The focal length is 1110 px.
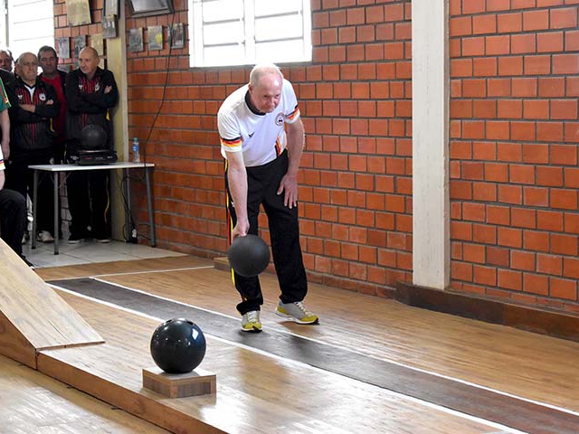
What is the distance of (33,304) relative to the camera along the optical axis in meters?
5.29

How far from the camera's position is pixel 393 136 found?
6.48 meters

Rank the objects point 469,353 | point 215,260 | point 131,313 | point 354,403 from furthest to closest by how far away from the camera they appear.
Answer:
point 215,260, point 131,313, point 469,353, point 354,403

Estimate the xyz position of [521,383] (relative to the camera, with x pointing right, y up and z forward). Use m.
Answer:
(0.94, -0.68, 4.49)

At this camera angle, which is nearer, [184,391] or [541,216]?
[184,391]

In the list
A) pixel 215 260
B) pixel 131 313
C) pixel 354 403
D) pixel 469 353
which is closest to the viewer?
pixel 354 403

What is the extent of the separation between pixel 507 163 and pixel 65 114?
4.77 metres

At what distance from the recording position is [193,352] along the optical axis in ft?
13.8

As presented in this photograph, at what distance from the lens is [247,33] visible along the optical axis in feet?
25.6

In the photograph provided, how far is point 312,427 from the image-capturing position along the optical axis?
3795 millimetres

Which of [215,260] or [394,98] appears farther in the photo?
[215,260]

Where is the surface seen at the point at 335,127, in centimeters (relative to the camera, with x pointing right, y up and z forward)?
(29, 56, 696)

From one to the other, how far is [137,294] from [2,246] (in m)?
1.22

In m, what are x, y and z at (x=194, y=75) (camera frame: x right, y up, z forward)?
(-0.72, 1.07, 8.38)

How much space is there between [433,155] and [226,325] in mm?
1487

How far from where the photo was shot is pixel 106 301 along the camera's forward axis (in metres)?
6.52

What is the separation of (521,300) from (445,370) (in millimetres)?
1126

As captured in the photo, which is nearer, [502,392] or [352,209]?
[502,392]

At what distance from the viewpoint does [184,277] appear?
747 centimetres

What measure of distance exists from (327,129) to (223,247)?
1608 millimetres

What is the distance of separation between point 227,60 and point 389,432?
15.8 ft

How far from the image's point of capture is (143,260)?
829cm

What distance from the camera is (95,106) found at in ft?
30.3
